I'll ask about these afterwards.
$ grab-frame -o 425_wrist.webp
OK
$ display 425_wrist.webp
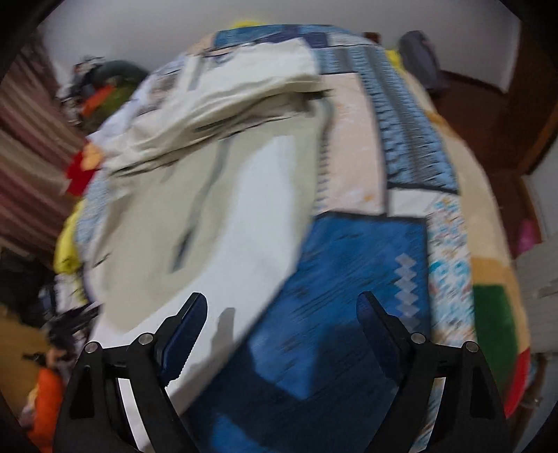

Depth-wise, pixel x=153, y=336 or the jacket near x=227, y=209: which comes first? pixel x=153, y=336
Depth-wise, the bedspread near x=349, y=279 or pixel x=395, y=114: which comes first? bedspread near x=349, y=279
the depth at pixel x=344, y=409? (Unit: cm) 9.5
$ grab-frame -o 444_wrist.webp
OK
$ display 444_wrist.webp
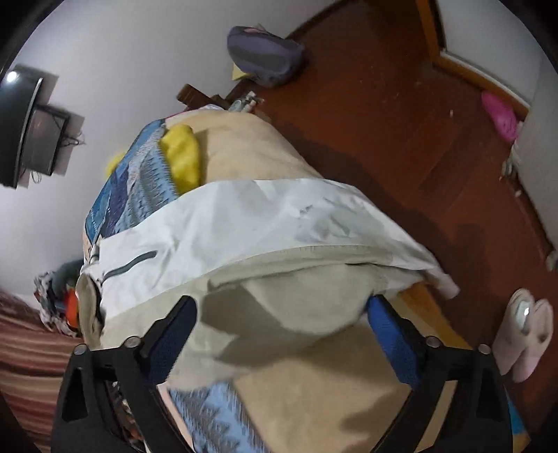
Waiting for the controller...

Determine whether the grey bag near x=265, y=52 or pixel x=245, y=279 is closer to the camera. pixel x=245, y=279
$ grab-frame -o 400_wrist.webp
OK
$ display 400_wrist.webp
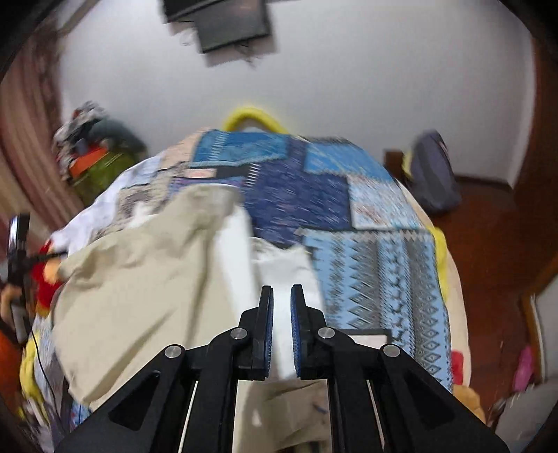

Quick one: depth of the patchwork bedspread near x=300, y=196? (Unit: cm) 34.7
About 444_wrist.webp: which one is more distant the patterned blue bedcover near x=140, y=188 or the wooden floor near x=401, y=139 wooden floor
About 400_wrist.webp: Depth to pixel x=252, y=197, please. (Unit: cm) 36.9
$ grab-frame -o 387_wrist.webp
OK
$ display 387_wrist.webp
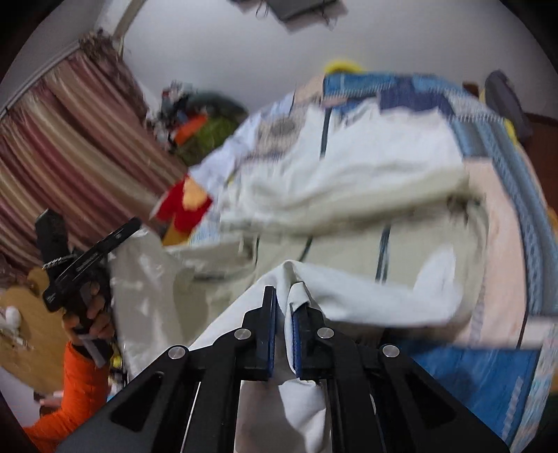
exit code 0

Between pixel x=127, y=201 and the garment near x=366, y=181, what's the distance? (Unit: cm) 189.6
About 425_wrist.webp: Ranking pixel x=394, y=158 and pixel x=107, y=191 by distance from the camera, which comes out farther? pixel x=107, y=191
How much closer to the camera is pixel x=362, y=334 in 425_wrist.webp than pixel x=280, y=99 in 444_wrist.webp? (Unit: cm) 86.4
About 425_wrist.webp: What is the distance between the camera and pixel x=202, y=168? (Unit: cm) 26.5
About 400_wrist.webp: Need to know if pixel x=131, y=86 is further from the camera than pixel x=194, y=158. Yep
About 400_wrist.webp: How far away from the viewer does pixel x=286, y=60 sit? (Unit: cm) 87.9
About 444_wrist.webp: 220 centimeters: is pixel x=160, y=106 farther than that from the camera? Nope
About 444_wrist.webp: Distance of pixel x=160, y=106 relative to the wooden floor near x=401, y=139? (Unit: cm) 131.5
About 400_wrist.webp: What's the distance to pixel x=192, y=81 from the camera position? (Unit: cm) 98.8
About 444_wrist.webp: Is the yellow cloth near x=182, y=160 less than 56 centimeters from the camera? Yep
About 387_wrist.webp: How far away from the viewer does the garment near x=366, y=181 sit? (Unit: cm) 30.4
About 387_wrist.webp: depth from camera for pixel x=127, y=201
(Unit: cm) 148.9
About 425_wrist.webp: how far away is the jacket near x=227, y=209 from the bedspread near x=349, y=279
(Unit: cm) 12.8
